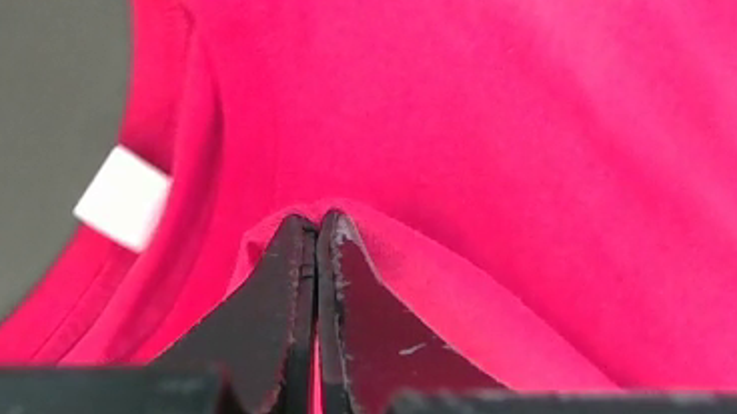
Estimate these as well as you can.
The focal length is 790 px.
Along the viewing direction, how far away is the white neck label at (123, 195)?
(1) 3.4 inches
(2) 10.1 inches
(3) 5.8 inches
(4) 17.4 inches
(2) 10.1 inches

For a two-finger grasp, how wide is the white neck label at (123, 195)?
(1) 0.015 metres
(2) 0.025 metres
(2) 0.025 metres

